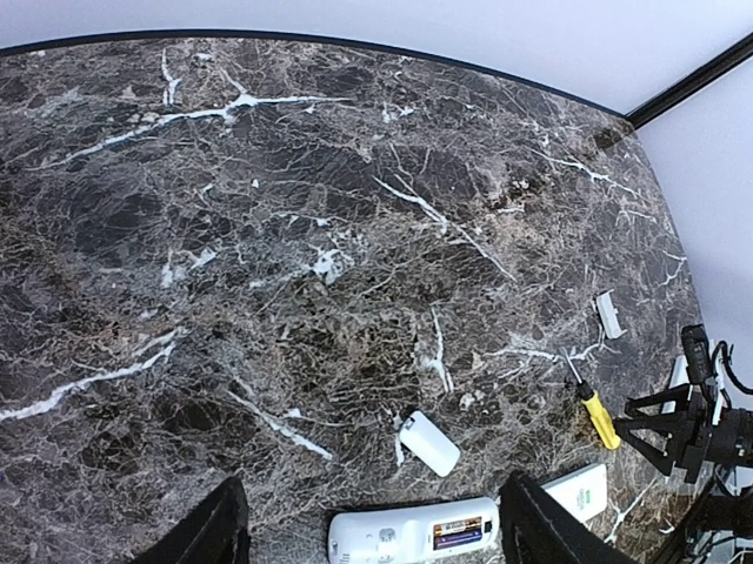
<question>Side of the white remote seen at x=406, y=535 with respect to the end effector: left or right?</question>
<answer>right</answer>
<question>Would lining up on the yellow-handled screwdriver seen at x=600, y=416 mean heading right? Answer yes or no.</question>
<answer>yes</answer>
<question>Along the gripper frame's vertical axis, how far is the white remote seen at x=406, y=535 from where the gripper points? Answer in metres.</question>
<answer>down by 0.175 metres</answer>
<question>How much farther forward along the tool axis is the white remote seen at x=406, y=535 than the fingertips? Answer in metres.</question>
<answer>0.091 metres</answer>
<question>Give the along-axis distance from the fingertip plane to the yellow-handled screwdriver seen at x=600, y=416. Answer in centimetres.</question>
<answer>21.3 centimetres</answer>
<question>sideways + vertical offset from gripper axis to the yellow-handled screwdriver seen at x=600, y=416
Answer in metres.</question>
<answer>right by 0.244 metres and down by 0.189 metres</answer>
